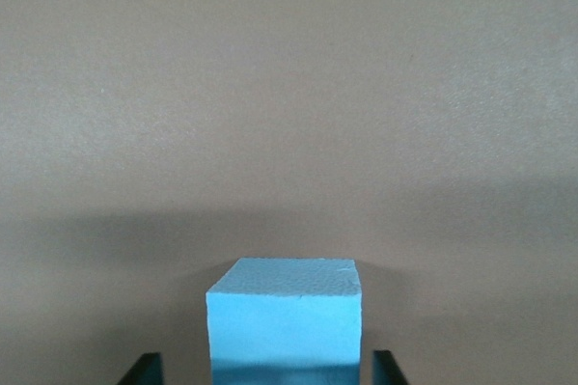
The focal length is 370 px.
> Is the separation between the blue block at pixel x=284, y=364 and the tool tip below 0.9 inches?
No.
